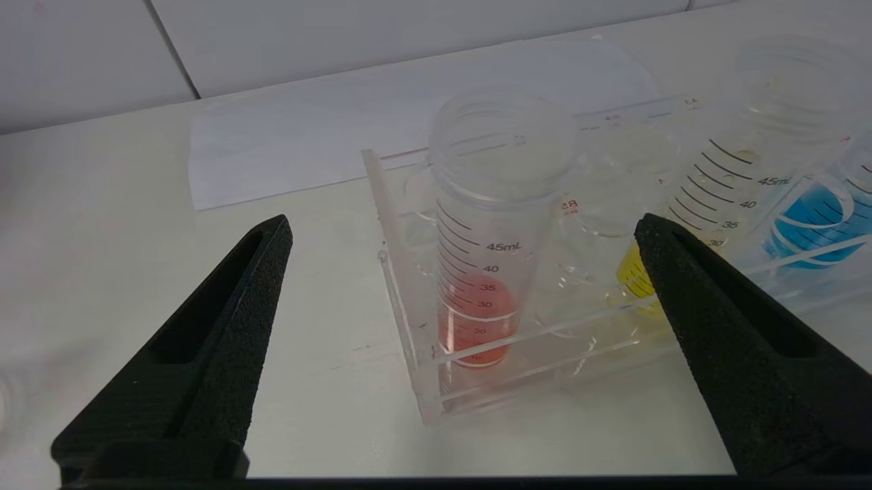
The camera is 18.4 centimeters above the table.
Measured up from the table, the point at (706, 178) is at 9.9 centimeters.
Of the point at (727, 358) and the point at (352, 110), the point at (727, 358) is higher.
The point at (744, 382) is 10.6 centimeters above the table.
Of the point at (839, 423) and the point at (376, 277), the point at (376, 277) is lower.
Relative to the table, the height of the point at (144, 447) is 12.2 centimeters.
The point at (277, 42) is 2.7 centimeters above the table.
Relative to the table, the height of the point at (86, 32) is 5.3 centimeters.
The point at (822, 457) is 11.6 centimeters above the table.
